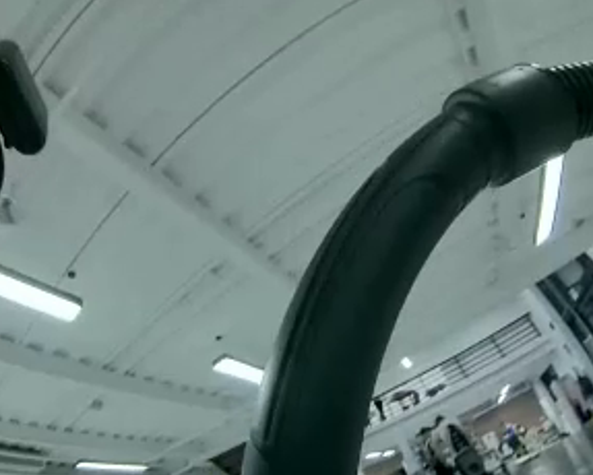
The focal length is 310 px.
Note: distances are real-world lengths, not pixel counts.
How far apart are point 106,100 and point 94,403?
3114 millimetres

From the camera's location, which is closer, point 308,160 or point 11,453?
point 308,160

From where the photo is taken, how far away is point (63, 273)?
178.6cm

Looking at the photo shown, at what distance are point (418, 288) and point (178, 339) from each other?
95.28 inches

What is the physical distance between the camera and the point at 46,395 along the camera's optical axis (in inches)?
95.69

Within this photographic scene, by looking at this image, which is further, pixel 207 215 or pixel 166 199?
pixel 207 215

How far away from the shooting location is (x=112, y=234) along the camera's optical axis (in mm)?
1775

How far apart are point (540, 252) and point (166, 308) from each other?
4151 millimetres

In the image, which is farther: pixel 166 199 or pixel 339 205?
pixel 339 205

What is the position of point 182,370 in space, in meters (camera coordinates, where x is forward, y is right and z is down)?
(2.877, -1.185, 1.308)

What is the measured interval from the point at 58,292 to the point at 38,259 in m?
0.351

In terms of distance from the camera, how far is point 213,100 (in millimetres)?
1549

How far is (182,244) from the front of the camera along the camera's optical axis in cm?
199.1

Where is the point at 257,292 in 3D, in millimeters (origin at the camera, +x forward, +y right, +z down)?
(2485, -317, 429)

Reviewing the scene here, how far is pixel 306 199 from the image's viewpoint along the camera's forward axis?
6.784 feet

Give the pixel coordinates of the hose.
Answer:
[335, 350]

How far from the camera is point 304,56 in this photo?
1547mm

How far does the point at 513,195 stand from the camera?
2556mm
